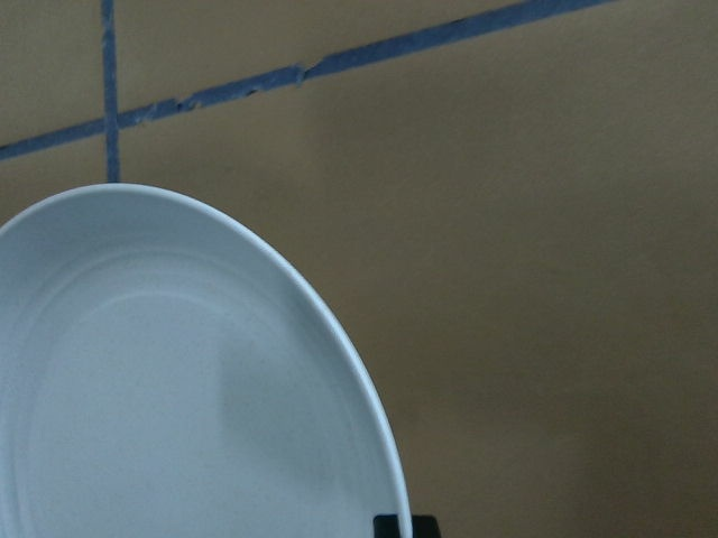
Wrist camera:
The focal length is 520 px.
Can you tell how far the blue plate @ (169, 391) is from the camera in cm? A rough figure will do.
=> around 19 cm
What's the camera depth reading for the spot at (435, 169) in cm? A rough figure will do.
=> around 24 cm
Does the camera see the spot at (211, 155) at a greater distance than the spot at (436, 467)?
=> yes
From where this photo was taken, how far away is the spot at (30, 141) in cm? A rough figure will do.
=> around 34 cm
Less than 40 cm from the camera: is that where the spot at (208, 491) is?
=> yes
